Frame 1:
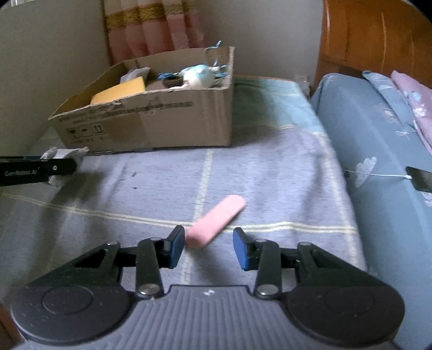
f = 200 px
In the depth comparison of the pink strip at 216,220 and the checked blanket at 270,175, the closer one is the pink strip.
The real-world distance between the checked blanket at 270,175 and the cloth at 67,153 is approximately 234 mm.
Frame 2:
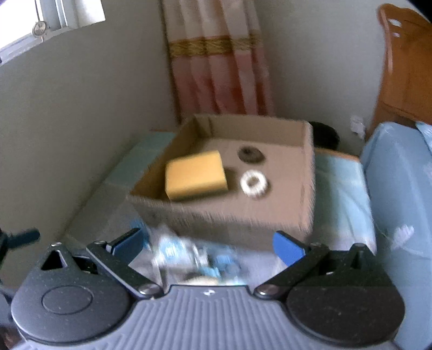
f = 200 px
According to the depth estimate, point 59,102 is 298 mm from the camera.
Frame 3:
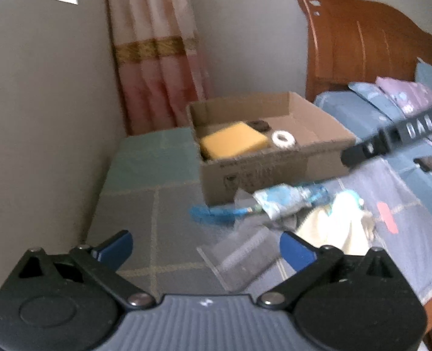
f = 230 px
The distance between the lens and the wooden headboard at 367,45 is 964 mm.
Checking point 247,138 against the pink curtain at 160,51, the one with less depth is point 247,138.
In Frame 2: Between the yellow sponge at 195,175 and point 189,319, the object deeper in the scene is the yellow sponge at 195,175.
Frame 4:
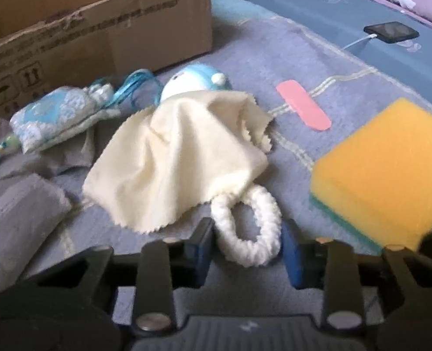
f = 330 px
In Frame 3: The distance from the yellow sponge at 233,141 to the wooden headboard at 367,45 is 1298 mm.
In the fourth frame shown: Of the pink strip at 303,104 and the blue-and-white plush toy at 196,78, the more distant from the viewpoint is the pink strip.
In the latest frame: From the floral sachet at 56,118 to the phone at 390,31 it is 716 mm.
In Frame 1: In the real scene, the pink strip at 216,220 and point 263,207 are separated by 46 mm, point to point.
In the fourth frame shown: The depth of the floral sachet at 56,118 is 183 mm.
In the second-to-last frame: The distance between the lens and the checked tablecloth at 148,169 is 409 mm.
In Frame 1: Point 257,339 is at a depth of 36 mm.
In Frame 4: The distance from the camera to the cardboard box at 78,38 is 210 mm.
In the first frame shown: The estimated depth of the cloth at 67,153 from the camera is 192 mm.
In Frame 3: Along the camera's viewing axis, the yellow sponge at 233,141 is 369 mm out.
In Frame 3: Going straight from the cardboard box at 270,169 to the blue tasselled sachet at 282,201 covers 54 mm.
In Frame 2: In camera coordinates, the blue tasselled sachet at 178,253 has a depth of 249 mm.
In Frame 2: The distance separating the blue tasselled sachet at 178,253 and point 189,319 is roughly 215 mm.
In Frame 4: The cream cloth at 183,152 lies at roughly 169 mm from the camera.
